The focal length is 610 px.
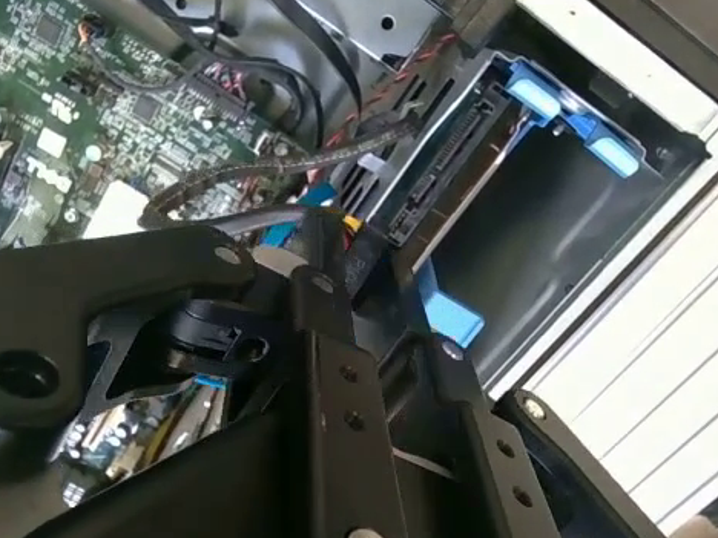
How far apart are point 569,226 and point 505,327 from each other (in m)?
0.046

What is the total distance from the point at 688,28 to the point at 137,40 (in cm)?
25.2

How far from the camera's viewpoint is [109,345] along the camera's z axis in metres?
0.093

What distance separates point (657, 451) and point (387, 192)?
0.331 m

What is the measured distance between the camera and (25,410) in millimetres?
63

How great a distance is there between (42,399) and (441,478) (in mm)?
58

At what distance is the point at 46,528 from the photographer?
0.060 metres

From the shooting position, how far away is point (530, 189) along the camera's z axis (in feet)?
0.923

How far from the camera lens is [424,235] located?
20.7 centimetres

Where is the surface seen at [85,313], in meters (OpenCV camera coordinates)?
(-0.037, 0.006, 0.079)

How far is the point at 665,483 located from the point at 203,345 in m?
0.435

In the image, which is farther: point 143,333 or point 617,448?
point 617,448

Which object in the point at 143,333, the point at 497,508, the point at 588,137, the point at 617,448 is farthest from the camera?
the point at 617,448

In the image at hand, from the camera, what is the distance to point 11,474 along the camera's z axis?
6.6 centimetres

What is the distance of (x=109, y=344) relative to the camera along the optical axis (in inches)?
3.68

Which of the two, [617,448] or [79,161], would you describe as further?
[617,448]

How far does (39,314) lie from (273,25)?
27.1 cm

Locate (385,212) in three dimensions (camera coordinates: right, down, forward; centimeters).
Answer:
(0.9, -1.9, 20.8)

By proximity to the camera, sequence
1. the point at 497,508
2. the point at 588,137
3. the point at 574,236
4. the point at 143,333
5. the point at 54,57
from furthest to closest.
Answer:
1. the point at 54,57
2. the point at 574,236
3. the point at 588,137
4. the point at 143,333
5. the point at 497,508

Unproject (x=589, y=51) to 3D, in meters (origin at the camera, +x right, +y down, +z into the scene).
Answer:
(0.062, -0.058, 0.166)

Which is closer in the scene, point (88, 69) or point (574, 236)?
point (574, 236)

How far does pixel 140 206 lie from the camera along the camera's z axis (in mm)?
335

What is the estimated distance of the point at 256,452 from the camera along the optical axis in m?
0.082
